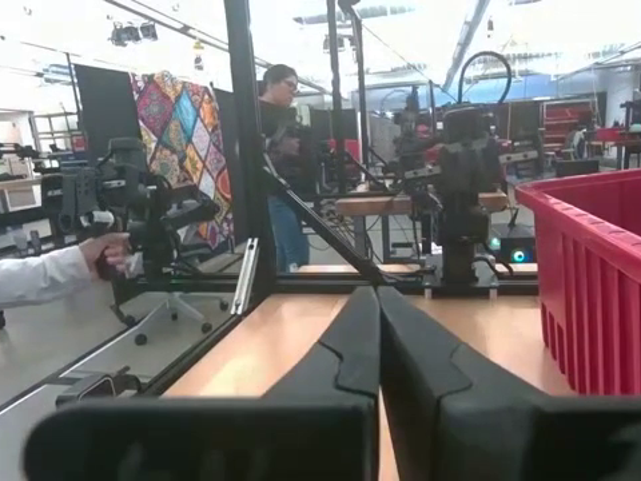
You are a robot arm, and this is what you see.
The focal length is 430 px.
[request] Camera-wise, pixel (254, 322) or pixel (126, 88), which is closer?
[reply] Pixel (254, 322)
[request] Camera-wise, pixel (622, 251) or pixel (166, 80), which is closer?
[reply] Pixel (622, 251)
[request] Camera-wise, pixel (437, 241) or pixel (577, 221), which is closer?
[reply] Pixel (577, 221)
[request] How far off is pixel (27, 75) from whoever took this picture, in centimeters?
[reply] 441.3 cm
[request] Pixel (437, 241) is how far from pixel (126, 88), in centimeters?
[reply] 327.9 cm
